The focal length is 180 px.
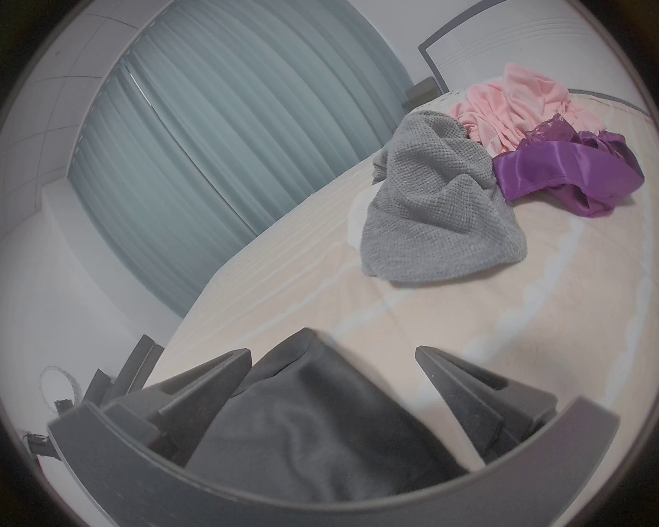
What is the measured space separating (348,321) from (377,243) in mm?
75

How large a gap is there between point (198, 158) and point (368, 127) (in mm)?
1294

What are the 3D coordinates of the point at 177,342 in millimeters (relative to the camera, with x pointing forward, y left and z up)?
(489, 554, -290)

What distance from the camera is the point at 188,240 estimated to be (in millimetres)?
1376

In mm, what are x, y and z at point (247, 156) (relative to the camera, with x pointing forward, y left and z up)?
(1092, 588, 765)

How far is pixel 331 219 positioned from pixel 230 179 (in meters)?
1.196

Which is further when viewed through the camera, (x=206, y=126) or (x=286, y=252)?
(x=206, y=126)

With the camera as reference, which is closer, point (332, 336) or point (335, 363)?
point (335, 363)

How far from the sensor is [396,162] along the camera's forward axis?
5.06 inches

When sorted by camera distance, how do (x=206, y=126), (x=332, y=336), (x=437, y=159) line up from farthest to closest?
1. (x=206, y=126)
2. (x=332, y=336)
3. (x=437, y=159)

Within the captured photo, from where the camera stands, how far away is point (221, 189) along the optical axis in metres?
1.185

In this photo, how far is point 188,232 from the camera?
4.385 ft

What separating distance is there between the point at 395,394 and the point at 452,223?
0.121 m

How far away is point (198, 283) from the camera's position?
64.21 inches

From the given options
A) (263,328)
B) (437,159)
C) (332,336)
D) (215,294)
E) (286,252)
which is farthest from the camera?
(215,294)

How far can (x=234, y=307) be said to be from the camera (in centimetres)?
36.4

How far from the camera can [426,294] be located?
0.125m

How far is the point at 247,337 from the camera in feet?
0.773

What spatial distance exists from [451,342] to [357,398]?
0.215ft

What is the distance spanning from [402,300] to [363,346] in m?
0.048

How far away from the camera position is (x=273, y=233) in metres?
0.773

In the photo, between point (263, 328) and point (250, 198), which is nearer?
point (263, 328)

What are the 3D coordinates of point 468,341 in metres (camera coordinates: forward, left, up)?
(0.083, -0.082, -0.046)
